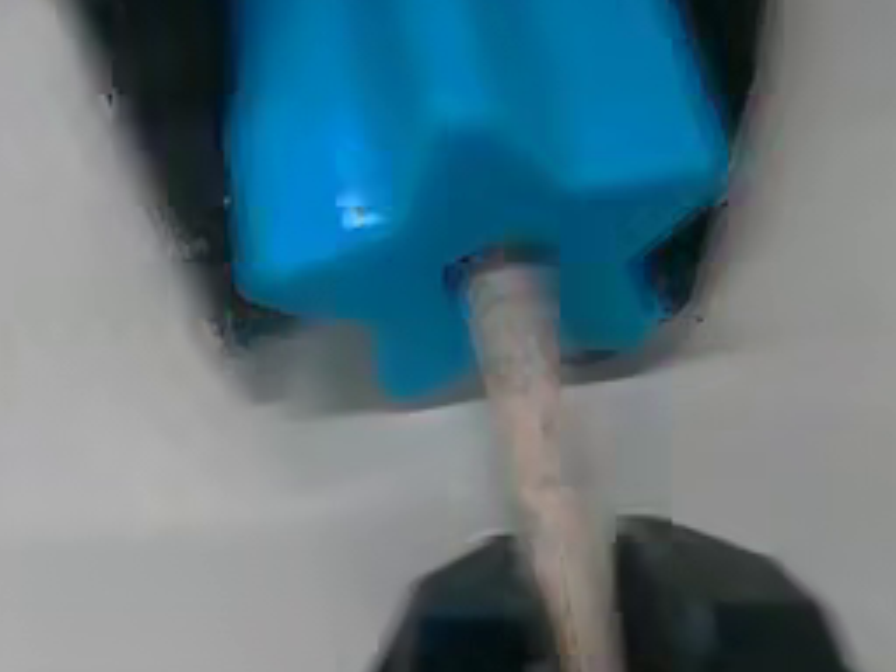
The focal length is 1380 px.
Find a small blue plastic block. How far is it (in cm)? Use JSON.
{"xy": [467, 64], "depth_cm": 8.5}
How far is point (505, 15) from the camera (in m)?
0.092
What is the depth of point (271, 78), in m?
0.096
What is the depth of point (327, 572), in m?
0.103
